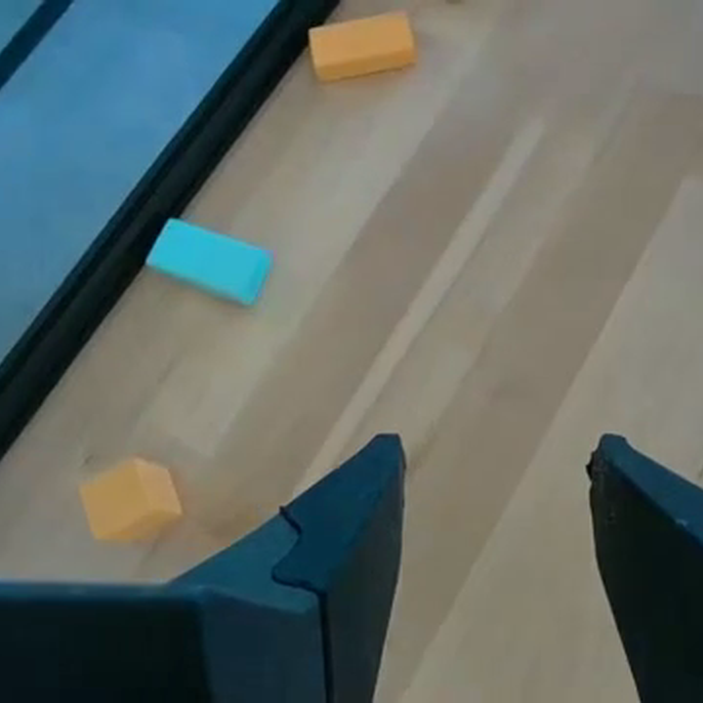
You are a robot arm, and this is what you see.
quick one: does the orange cube at (129, 498) move right or left to get to the orange block at (362, 43)?
=> right
Against the teal block at (209, 260), is the orange block at (362, 43) positioned right or left in this shot?
=> right
The teal block at (209, 260) is the goal: which vertical direction on screen gets the orange cube at (129, 498) there?
=> up
If the orange cube at (129, 498) were slid to the orange block at (362, 43), which way would it move in the image, down or up?
=> up
Would the gripper, opening to 2 centimeters, be wide enough for the teal block at (209, 260)? Answer yes or no.
=> no
